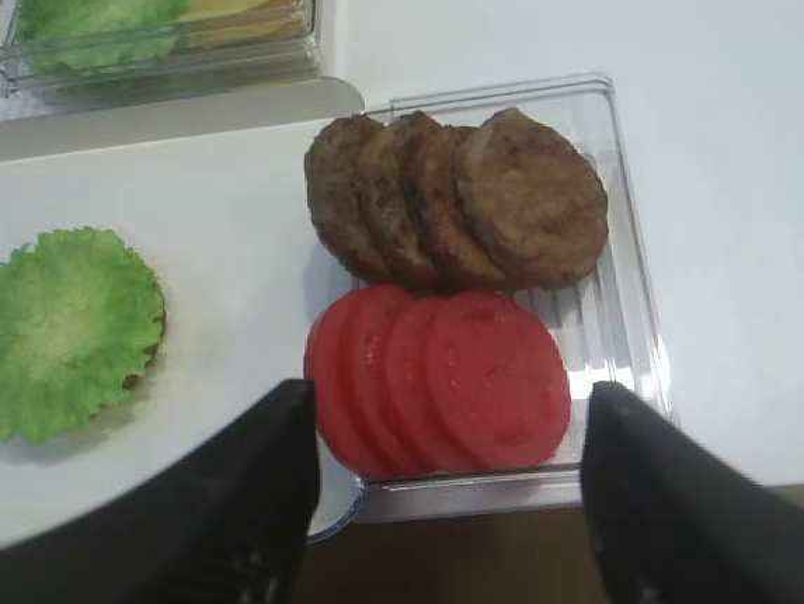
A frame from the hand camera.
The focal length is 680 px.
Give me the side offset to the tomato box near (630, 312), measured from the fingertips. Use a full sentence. With respect to the gripper tips, the lateral displacement of the tomato box near (630, 312) is 9.1 centimeters right.
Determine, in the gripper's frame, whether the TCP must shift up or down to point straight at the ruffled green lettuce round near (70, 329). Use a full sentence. In the gripper frame, pointing straight at the ruffled green lettuce round near (70, 329) requires the gripper to move down.
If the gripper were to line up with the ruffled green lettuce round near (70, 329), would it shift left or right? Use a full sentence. In the photo, the ruffled green lettuce round near (70, 329) is found to the left of the gripper.
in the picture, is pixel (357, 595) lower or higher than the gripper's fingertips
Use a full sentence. Pixel (357, 595) is lower in the picture.
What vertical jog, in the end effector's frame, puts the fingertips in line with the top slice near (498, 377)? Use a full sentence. The up/down offset of the top slice near (498, 377) from the tool axis, in the gripper frame, is 8.0 centimeters down.
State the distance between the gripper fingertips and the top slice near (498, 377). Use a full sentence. The top slice near (498, 377) is located 18.5 centimeters from the end effector's fingertips.
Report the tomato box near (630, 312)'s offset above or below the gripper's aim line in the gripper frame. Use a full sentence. In the gripper's own frame, the vertical correction needed to align with the tomato box near (630, 312) is 6.9 centimeters down.
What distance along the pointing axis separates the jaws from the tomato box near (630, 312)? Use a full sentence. The along-axis distance from the fingertips to the tomato box near (630, 312) works out to 21.0 centimeters.
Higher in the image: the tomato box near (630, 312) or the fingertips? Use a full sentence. The tomato box near (630, 312) is higher in the image.
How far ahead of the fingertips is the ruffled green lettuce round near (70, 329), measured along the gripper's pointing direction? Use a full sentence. Counting only the direction the gripper points, the ruffled green lettuce round near (70, 329) is ahead of the jaw tips by 21.8 centimeters.
